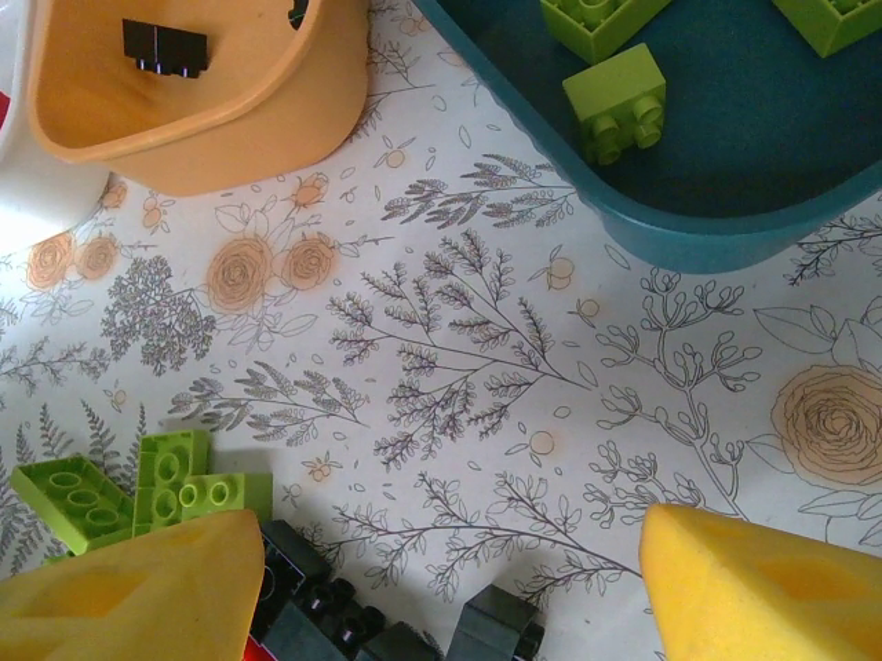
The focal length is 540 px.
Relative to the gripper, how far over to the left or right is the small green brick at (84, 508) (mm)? Left: 165 millimetres.
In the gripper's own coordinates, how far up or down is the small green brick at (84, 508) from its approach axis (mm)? Down: 105 millimetres.
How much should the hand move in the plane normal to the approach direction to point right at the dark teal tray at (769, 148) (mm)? Right: 121 millimetres / up: 49 millimetres.
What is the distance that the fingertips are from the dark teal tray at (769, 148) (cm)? 18.9 centimetres.
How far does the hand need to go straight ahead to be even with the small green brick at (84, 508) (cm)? 11.8 centimetres.
